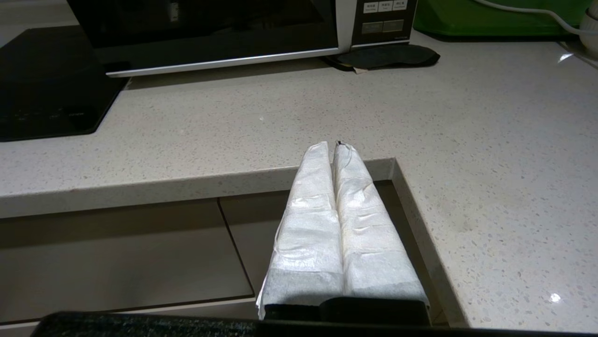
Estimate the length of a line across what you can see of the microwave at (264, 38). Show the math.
Physical size ≈ 46.7 cm
Edge pixels: (88, 38), (409, 38)
Size in pixels = 409 - 88 = 321 px
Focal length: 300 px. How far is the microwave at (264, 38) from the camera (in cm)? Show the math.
Distance = focal length * physical size / size in pixels = 300 * 46.7 / 321 = 43.6 cm
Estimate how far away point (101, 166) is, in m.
0.35
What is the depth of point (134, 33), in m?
0.41
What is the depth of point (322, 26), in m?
0.43
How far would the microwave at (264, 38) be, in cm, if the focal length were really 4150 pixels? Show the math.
Distance = focal length * physical size / size in pixels = 4150 * 46.7 / 321 = 603.8 cm
